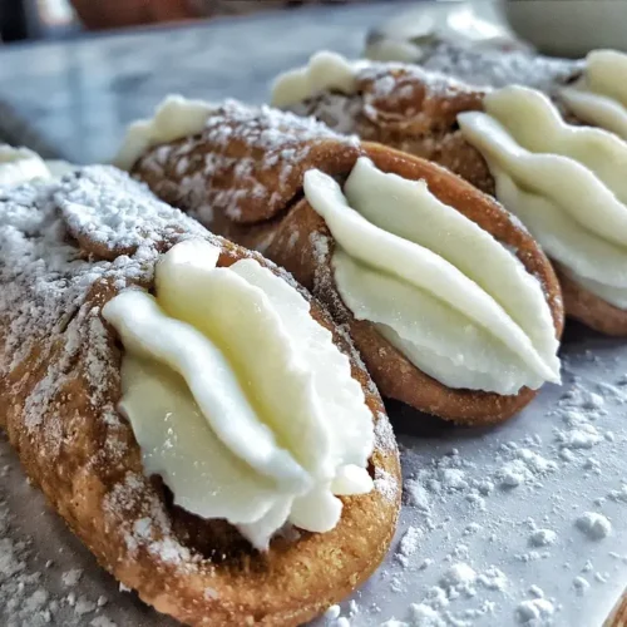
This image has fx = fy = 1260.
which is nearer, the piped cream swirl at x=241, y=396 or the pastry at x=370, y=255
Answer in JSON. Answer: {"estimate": "piped cream swirl"}
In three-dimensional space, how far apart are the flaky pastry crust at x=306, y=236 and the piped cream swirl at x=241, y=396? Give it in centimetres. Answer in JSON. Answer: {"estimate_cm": 5.4}
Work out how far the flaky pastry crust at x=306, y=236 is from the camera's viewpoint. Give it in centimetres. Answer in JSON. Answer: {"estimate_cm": 24.7}
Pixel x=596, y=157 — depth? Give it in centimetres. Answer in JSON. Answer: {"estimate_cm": 27.0}
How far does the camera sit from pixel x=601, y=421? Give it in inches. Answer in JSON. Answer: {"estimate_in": 9.6}
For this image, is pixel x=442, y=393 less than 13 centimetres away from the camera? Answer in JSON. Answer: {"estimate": false}
